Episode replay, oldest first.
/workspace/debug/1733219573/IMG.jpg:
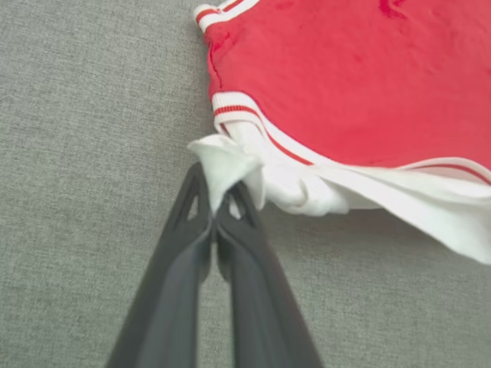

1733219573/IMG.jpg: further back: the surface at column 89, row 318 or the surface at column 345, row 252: the surface at column 345, row 252
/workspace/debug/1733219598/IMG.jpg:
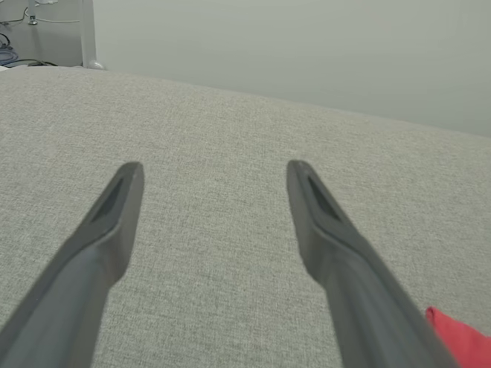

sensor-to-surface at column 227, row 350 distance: 0.20 meters
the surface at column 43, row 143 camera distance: 0.30 meters
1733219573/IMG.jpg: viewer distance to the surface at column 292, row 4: 0.23 meters
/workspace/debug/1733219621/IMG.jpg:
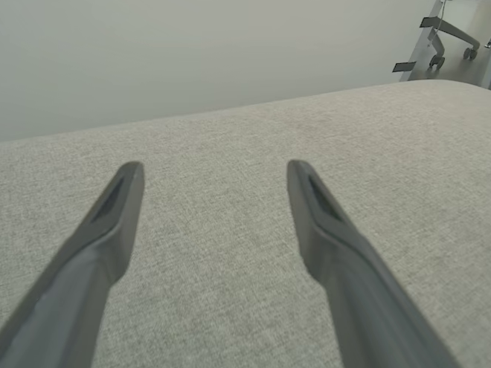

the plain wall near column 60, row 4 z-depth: 0.37 meters
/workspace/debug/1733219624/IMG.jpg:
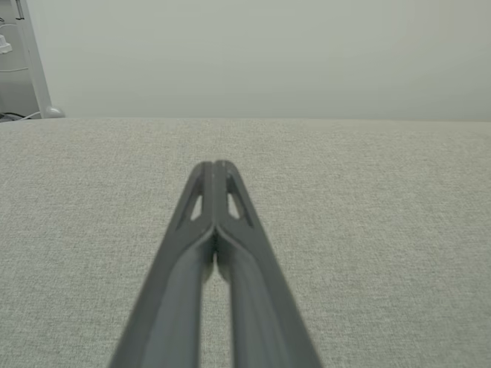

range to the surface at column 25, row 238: 0.28 meters
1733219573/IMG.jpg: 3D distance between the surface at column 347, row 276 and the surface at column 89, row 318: 0.12 meters
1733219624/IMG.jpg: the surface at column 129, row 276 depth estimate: 0.26 meters
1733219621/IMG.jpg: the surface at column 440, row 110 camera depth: 0.41 meters
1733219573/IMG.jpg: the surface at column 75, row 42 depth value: 0.17 meters
